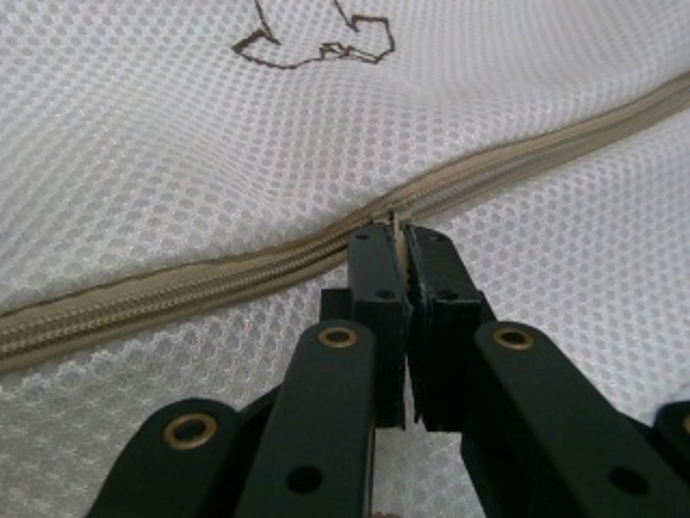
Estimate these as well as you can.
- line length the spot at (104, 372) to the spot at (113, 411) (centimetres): 0.8
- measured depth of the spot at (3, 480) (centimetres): 8.3
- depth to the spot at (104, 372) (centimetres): 8.9
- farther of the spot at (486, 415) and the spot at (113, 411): spot at (113, 411)
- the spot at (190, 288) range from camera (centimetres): 9.4
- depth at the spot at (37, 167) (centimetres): 10.3
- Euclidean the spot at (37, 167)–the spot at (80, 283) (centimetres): 3.4
